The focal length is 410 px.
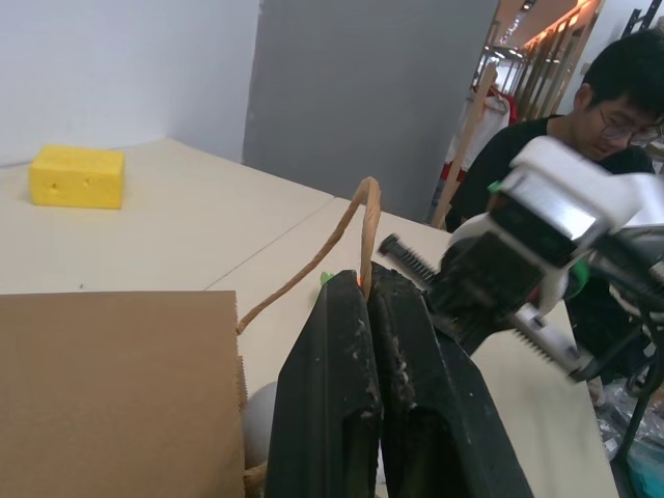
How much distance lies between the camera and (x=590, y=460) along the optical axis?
0.332 meters

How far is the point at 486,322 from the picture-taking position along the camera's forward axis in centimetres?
18.8

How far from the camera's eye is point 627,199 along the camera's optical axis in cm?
14.7

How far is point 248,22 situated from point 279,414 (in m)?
0.968

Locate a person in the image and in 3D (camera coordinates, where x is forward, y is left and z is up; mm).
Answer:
[612, 94], at (868, -604, 338)

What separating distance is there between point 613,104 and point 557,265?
934 mm

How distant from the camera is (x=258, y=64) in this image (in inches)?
36.26

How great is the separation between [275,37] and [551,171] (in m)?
0.896

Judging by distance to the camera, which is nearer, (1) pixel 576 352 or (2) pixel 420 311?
(2) pixel 420 311

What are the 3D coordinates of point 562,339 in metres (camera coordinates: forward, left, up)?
(0.207, -0.118, -0.045)

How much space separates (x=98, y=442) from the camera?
98 mm

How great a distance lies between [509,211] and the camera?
158 millimetres

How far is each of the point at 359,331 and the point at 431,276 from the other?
0.503ft

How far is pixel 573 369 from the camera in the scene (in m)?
0.205

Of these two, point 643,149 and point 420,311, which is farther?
point 643,149

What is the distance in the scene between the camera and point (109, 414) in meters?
0.105

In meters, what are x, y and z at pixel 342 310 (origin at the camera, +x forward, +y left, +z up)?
(0.072, -0.002, -0.010)
